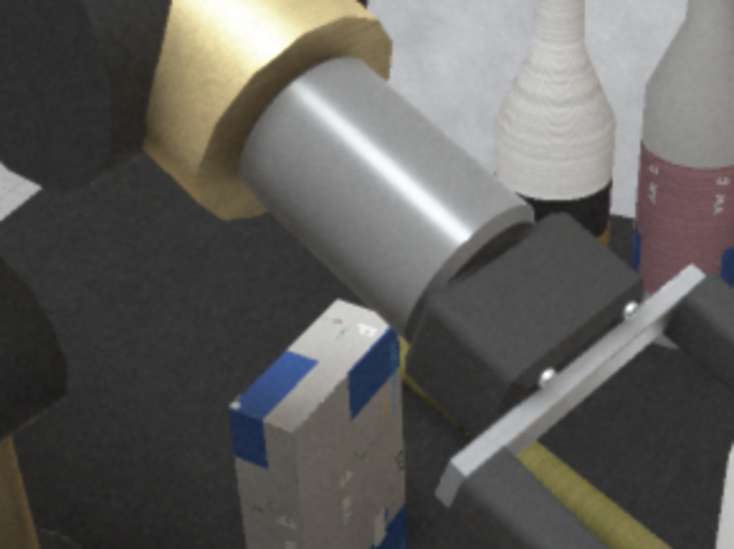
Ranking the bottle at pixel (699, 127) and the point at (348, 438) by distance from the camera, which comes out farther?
the bottle at pixel (699, 127)
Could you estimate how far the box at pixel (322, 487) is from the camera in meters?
0.636 m
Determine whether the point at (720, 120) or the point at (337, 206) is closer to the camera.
the point at (337, 206)
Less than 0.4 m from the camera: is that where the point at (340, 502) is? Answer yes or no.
no
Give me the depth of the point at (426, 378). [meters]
0.325 m
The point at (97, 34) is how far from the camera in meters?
0.326 m
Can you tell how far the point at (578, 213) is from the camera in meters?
0.795 m
